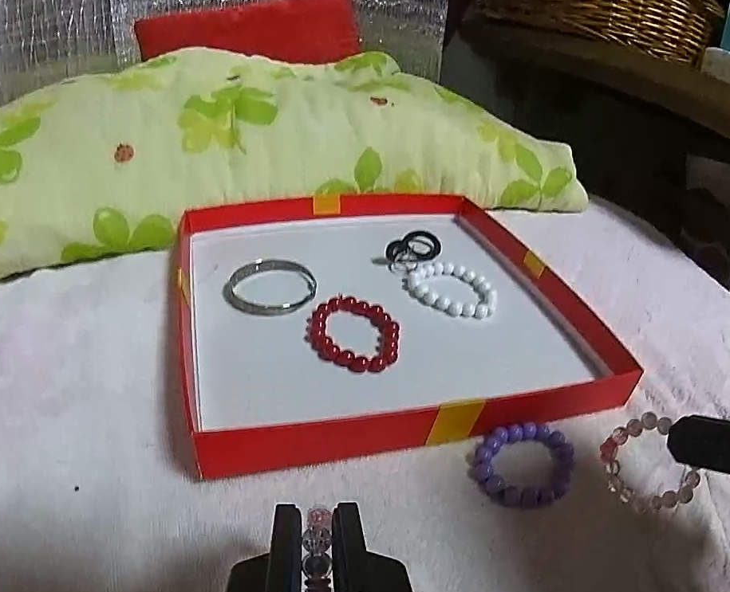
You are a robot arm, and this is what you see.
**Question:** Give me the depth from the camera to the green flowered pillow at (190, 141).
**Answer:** The depth is 41.0 cm.

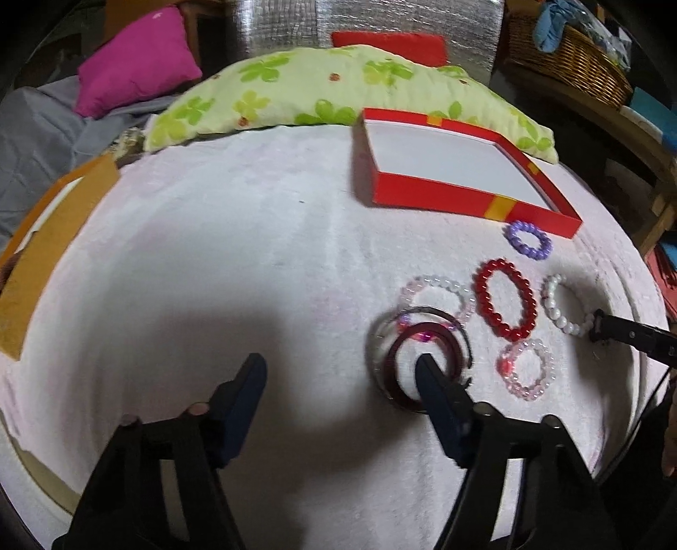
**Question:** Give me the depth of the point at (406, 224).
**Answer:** The depth is 21.1 cm.

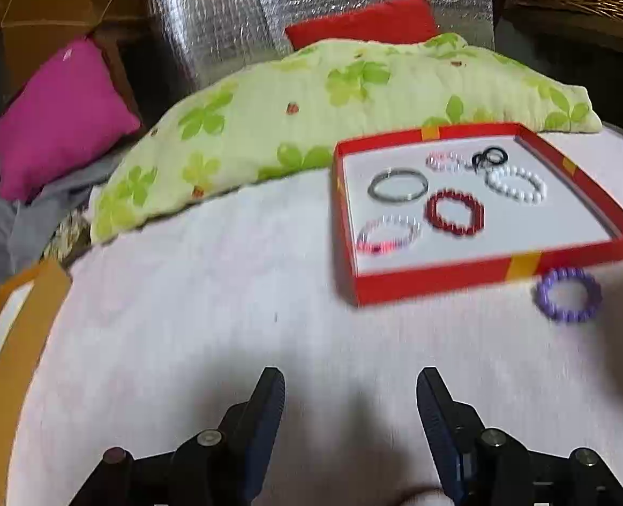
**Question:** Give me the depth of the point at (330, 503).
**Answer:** The depth is 13.8 cm.

